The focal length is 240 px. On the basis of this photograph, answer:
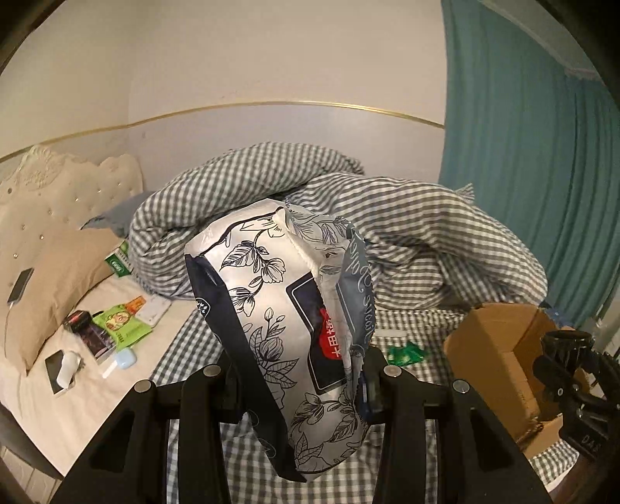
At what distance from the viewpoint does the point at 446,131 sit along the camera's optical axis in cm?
108.5

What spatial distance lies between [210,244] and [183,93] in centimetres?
158.8

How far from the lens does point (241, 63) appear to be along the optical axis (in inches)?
38.01

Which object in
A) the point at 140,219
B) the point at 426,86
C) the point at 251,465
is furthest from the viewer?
the point at 426,86

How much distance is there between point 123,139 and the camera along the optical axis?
1.132 m

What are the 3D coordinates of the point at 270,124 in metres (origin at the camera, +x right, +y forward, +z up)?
(-0.172, 1.165, 0.790)

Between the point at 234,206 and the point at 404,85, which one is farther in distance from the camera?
the point at 404,85

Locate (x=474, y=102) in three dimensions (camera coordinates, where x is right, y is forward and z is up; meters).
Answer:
(1.115, 0.948, 1.046)

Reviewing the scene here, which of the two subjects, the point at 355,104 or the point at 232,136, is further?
the point at 232,136

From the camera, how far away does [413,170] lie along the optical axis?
48.13 inches

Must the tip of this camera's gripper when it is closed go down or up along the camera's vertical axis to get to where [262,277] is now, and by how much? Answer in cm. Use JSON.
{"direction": "up", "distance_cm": 3.1}

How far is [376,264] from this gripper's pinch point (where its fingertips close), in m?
0.486

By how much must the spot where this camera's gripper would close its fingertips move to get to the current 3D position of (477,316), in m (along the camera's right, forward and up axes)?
(0.322, 0.210, -0.057)

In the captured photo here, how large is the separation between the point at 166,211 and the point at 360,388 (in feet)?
1.648

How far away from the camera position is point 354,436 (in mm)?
83

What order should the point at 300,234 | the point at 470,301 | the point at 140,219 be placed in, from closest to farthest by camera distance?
the point at 300,234 → the point at 140,219 → the point at 470,301

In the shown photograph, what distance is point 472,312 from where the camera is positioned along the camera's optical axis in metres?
0.356

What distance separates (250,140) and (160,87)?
778 mm

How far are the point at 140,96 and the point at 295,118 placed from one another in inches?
43.61

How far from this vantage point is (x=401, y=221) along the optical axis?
48.4cm

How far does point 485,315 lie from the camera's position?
37.2cm

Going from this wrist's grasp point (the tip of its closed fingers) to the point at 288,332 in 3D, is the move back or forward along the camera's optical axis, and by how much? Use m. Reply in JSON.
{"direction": "back", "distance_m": 0.051}

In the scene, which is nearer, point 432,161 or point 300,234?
point 300,234

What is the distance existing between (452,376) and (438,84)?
1.476 m

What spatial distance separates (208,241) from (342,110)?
1.341 metres

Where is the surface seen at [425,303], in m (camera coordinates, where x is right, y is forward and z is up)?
(0.324, 0.558, -0.099)

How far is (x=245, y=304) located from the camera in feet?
0.256
